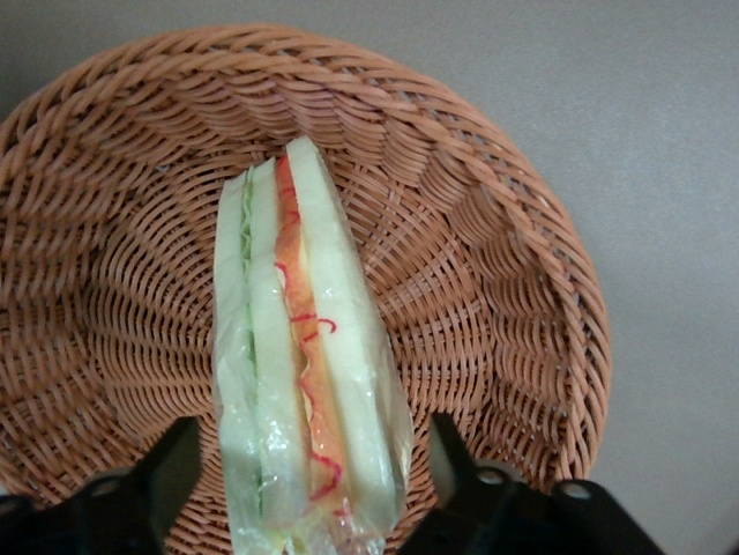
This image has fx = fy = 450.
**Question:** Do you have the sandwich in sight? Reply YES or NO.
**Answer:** YES

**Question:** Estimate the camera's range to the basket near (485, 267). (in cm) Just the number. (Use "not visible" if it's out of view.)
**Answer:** 20.3

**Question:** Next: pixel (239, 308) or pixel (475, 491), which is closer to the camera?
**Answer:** pixel (475, 491)

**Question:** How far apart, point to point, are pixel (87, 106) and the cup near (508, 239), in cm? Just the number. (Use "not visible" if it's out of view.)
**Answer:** not visible

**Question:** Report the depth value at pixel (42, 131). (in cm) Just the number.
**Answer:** 16.6

